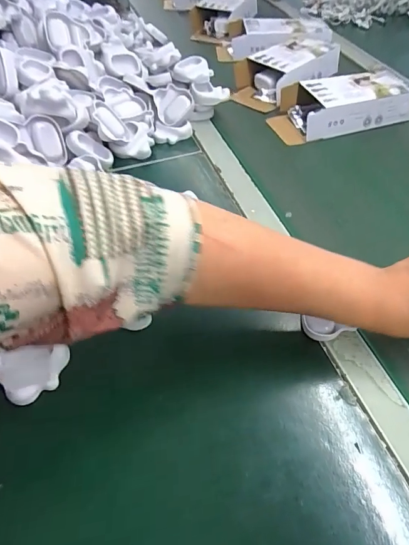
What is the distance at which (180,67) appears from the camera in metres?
0.65

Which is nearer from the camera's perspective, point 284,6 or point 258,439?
point 258,439

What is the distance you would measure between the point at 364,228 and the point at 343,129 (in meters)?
0.18

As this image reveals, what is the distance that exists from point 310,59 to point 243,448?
2.249ft

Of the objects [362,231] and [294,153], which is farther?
[294,153]

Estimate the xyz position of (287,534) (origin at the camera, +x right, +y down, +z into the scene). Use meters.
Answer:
(0.064, 0.197, 0.252)

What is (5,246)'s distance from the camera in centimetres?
22.2

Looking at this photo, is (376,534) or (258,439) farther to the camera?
(258,439)

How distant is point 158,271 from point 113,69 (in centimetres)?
49.6

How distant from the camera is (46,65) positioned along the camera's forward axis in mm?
602

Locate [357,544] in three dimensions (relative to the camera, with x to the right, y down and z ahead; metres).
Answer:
(0.113, 0.201, 0.237)

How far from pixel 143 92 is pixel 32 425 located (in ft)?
1.68

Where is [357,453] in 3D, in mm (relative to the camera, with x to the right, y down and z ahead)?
(131, 154, 277)

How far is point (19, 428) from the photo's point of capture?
14.10 inches

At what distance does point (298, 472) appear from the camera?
0.28m

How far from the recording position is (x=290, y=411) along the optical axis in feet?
1.02

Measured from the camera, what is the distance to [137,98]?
0.63m

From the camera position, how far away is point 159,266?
264mm

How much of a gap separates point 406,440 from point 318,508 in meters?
0.10

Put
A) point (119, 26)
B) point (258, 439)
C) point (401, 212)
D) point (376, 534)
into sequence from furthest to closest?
point (119, 26) → point (401, 212) → point (258, 439) → point (376, 534)

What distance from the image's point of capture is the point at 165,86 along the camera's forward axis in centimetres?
63.3

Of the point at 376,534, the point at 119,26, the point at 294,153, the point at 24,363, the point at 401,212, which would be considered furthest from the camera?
the point at 119,26

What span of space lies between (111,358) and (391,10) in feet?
3.84
